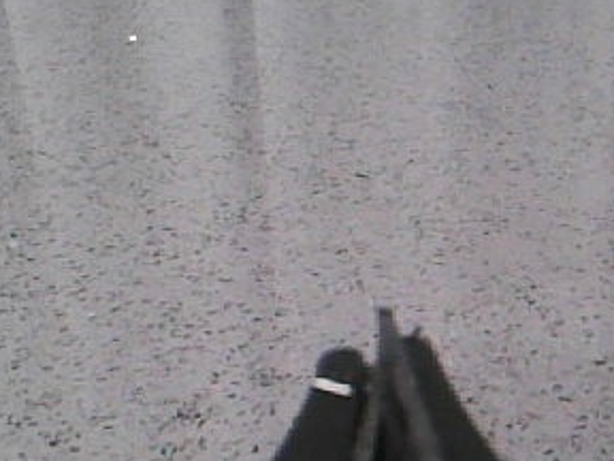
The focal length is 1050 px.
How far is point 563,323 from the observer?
0.285 metres

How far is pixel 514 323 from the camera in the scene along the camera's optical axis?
28.7 centimetres

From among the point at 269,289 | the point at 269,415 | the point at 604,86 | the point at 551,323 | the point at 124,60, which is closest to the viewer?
the point at 269,415

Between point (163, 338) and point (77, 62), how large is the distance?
0.235m

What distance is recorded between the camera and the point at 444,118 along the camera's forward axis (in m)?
0.411

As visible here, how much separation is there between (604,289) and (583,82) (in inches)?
6.46

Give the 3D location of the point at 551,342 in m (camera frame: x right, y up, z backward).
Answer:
(0.065, -0.030, -0.279)

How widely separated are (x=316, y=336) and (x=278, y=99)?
172 mm

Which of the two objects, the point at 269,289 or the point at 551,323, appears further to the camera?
the point at 269,289

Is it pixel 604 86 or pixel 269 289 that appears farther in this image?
pixel 604 86

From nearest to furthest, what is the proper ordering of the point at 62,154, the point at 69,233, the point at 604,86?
1. the point at 69,233
2. the point at 62,154
3. the point at 604,86

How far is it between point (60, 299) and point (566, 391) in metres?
0.145

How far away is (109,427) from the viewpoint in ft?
0.853

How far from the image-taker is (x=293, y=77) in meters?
0.459

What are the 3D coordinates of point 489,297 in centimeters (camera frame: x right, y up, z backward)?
(5.2, -1.9, -29.9)

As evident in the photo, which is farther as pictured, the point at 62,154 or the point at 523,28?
the point at 523,28

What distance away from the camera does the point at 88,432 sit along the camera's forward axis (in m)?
0.259

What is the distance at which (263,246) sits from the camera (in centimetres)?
33.1

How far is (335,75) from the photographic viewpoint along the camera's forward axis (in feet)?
1.507

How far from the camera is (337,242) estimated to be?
0.330m

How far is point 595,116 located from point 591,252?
0.351ft

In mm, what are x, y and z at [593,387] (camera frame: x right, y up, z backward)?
(71, -39, -261)
